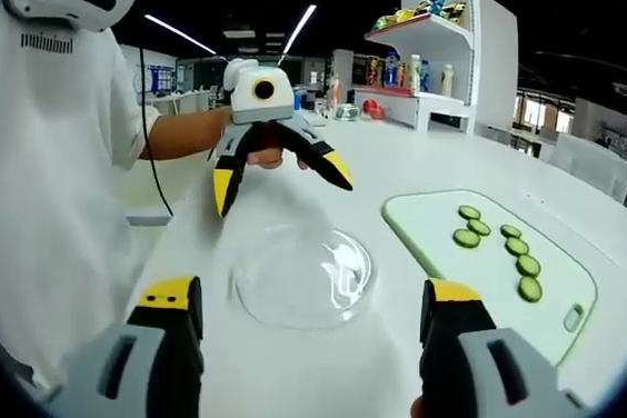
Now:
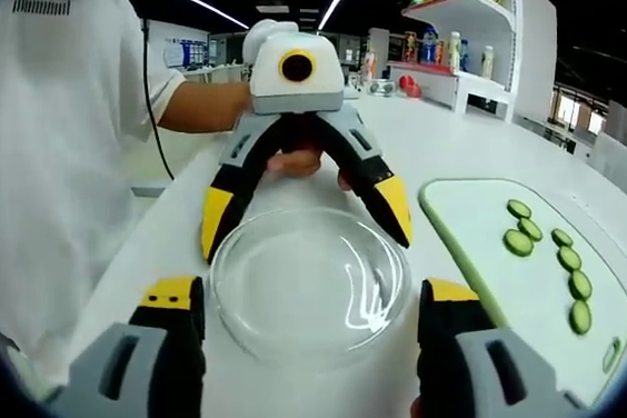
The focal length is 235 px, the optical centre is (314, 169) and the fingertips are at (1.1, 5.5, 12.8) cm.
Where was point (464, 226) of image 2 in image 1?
[419, 230]
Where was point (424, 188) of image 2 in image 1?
[386, 203]
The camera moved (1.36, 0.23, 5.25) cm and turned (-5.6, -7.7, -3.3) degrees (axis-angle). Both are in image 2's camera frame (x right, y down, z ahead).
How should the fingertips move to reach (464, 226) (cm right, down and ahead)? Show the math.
Same point in image 1: (419, 230)
Lens distortion: too large to triangulate
Depth ~ 16.2 cm
Right of the camera ~ 12.4 cm
Down from the camera ~ 4.7 cm
Offset = (right, down, depth) - fingertips = (12.4, 4.7, 16.2) - (1.1, 5.5, 12.8) = (11.3, -0.8, 3.4) cm
Between the fingers? no
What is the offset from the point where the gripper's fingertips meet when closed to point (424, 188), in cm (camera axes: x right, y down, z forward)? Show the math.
Same point in image 1: (386, 203)
Lens distortion: small
Without the rotation = (386, 203) rotated by (5.6, 7.7, 3.3) degrees = (420, 186)
Disparity in x = 420 - 424 = -4 px, too small to triangulate
Depth ~ 22.4 cm
Right of the camera ~ 11.3 cm
Down from the camera ~ 2.0 cm
Offset = (right, down, depth) - fingertips = (11.3, 2.0, 22.4) - (1.1, 5.5, 12.8) = (10.2, -3.5, 9.6) cm
Between the fingers? no
